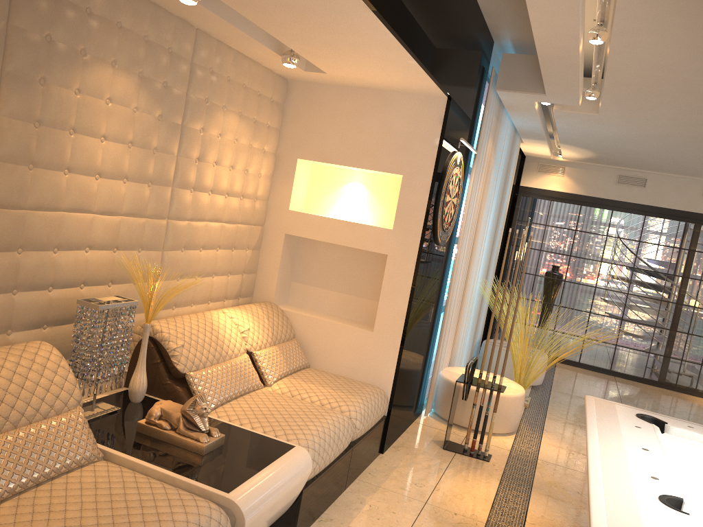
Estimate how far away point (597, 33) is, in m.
3.249
